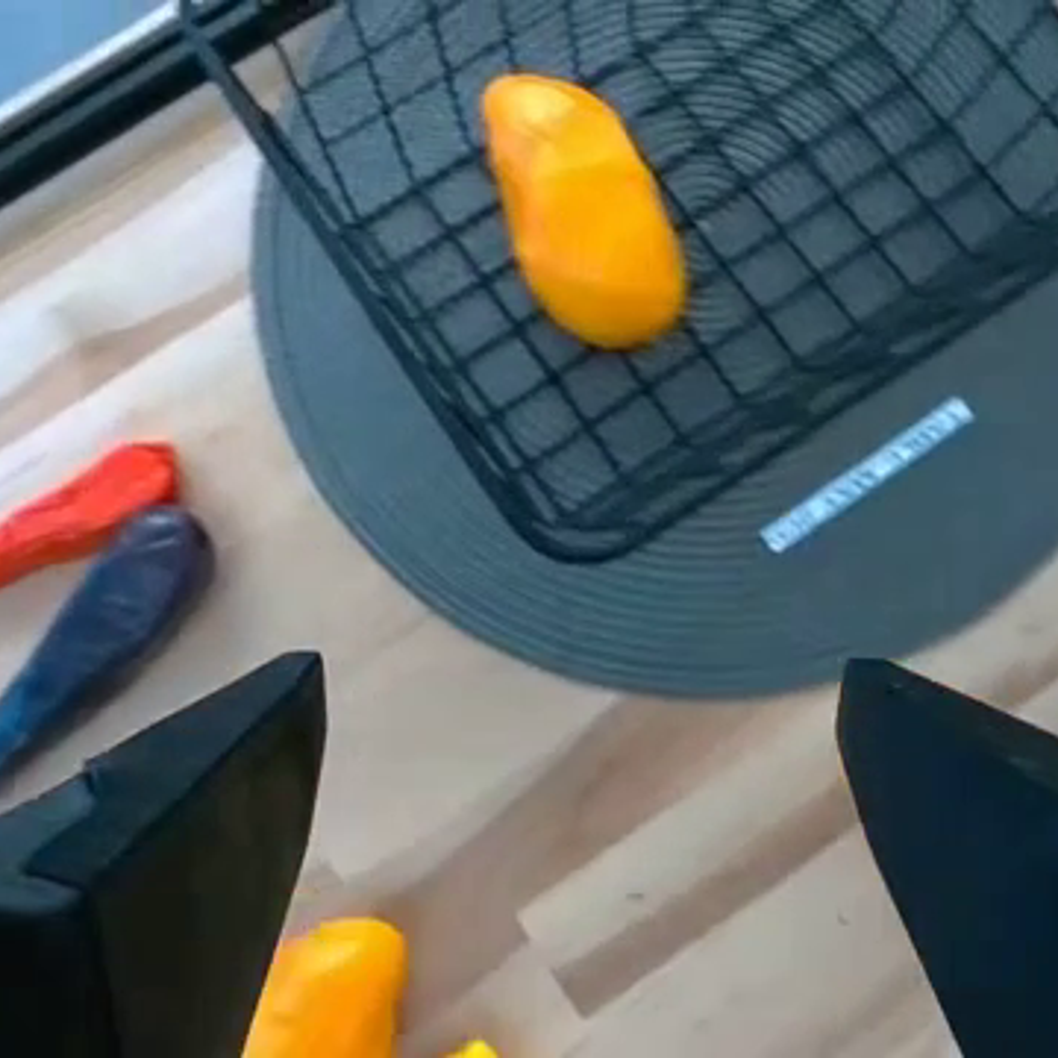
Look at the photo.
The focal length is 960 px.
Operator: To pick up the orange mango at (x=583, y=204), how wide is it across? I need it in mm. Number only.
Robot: 56
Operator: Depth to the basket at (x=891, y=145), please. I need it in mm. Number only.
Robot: 397
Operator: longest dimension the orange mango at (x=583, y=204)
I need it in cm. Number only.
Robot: 10.8
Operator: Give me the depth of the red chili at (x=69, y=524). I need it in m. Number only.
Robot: 0.359
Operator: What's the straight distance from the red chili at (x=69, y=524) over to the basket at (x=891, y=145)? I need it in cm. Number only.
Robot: 36.6
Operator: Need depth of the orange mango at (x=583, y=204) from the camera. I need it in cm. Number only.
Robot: 34.6
